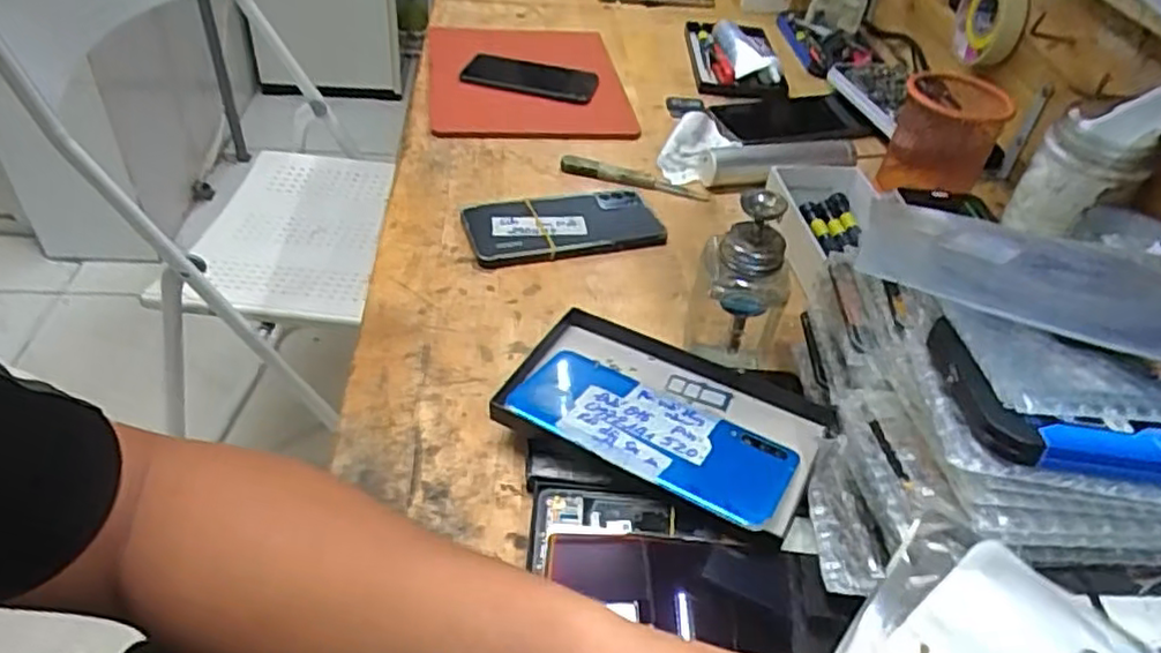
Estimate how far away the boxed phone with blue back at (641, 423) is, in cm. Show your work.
Opposite edges: (526, 357), (808, 482)
Actual size parallel to the image plane ≈ 18.1 cm
Size in the image = sqrt((808 - 526)^2 + (482 - 357)^2) = 308 px
Focal length ≈ 760 px
Depth = focal length * actual size / size in the image = 760 * 18.1 / 308 = 44.7 cm
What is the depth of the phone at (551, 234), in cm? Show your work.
Opposite edges: (467, 239), (655, 214)
Actual size parallel to the image plane ≈ 15.4 cm
Size in the image = sqrt((655 - 467)^2 + (239 - 214)^2) = 190 px
Depth = focal length * actual size / size in the image = 760 * 15.4 / 190 = 61.6 cm
